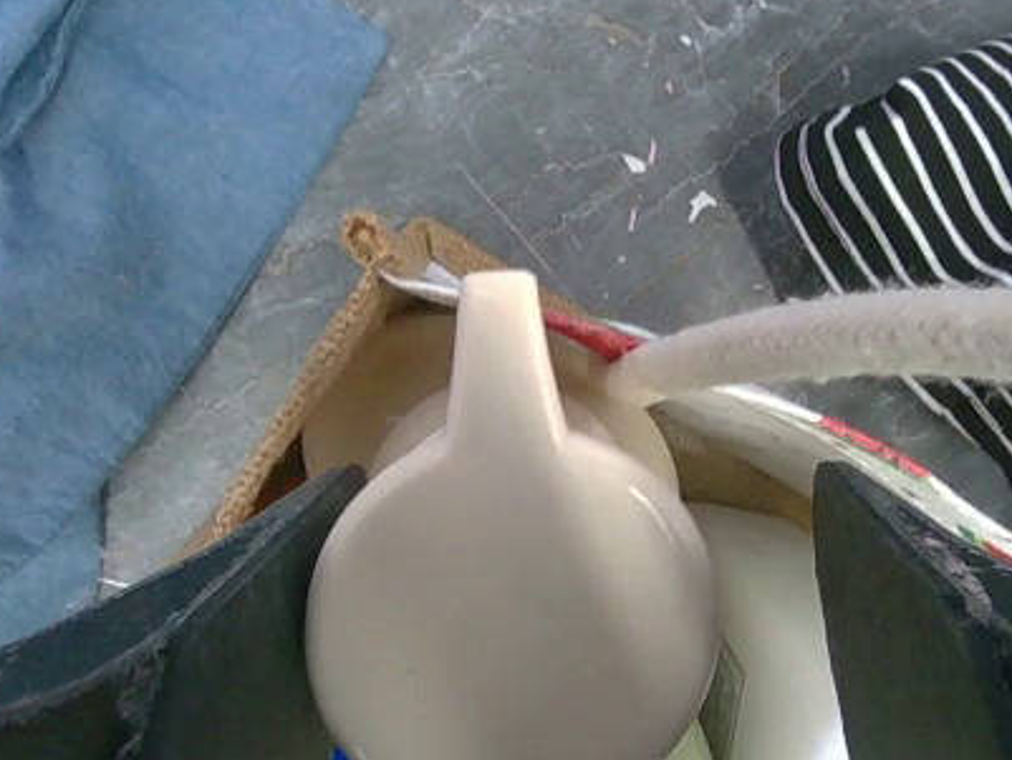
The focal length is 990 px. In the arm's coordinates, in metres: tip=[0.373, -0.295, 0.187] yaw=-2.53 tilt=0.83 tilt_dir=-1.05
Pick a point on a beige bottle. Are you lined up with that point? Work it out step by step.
Beige bottle: pixel (513, 622)
Going straight down, the gripper lands at: (588, 481)
Gap right in the image ~ -0.013 m
Gap up in the image ~ -0.009 m
Image right, in the arm's axes = (cos(yaw), sin(yaw)) = (cos(-2.53), sin(-2.53)) = (-0.819, -0.574)
Image up, in the arm's axes = (-sin(yaw), cos(yaw)) = (0.574, -0.819)
Move = gap right * image right + gap up * image up = -0.013 * (-0.819, -0.574) + (-0.009) * (0.574, -0.819) = (0.005, 0.015) m
New position = tip + move = (0.373, -0.295) + (0.005, 0.015) = (0.378, -0.280) m
Length of the move = sqrt(0.005**2 + 0.015**2) = 0.016 m
Lined up (within 0.02 m)? 0.016 < 0.02, so yes
